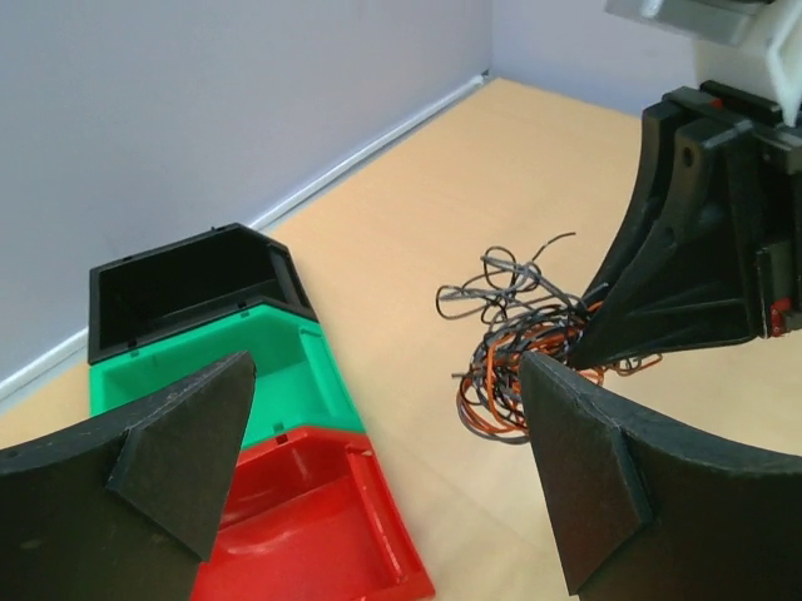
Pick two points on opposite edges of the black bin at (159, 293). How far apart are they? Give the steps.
Real size ≈ 18.1 cm
Edges: (90, 308), (293, 268)
Size in pixels = √((293 - 90)² + (308 - 268)²) = 207 px
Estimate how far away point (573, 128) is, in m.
0.70
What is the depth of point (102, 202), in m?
0.46
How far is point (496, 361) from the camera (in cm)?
22.1
